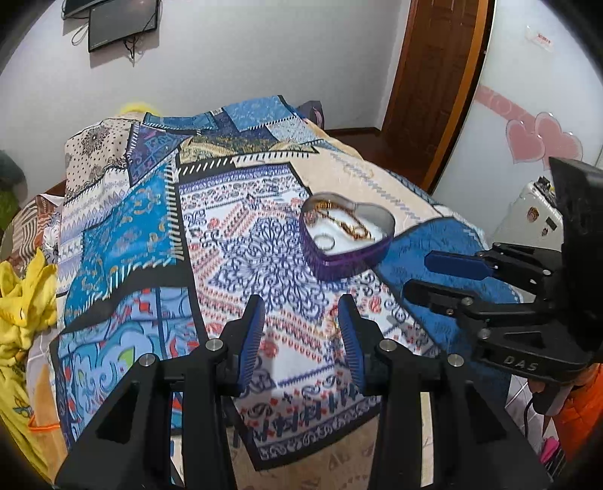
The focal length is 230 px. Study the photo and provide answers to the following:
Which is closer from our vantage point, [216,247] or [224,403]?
[224,403]

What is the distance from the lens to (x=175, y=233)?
0.766ft

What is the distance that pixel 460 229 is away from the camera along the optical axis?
28.0cm

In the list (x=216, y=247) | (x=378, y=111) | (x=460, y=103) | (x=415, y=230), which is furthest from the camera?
(x=378, y=111)

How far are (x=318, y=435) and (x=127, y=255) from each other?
0.757ft

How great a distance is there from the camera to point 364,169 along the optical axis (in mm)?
370

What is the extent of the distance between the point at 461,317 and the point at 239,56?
1546 mm

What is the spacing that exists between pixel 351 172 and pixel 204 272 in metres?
0.27

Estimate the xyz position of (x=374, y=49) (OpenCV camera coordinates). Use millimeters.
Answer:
(608, -1614, 1355)

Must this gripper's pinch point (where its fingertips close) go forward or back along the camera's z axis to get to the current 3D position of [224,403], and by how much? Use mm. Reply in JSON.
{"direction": "back", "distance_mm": 21}

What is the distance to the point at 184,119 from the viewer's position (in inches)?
26.92

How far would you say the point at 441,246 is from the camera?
240 millimetres

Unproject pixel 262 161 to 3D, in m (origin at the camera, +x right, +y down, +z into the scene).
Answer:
(-0.060, -0.123, 0.330)

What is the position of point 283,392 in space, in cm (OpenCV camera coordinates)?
(-1.2, 9.3, 12.2)

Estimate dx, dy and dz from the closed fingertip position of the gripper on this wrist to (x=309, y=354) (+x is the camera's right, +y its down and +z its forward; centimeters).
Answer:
(0.6, 4.6, 2.4)

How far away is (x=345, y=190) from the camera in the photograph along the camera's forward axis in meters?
0.32

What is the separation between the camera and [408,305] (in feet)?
0.64

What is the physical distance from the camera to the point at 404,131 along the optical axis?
1.77m

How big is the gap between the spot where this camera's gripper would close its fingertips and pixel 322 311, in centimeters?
6.8

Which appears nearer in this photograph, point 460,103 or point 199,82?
point 460,103

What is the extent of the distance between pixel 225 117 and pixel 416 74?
171.8 cm

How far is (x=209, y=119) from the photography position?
670 mm

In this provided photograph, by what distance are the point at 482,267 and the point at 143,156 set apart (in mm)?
555

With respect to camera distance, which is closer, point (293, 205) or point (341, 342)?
point (341, 342)

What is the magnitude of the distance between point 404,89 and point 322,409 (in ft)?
7.33

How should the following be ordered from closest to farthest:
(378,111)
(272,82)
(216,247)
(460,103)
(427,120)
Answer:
(216,247), (460,103), (272,82), (427,120), (378,111)

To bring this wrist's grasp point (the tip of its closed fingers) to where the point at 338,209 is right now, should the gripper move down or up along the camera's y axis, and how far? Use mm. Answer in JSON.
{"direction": "up", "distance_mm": 73}
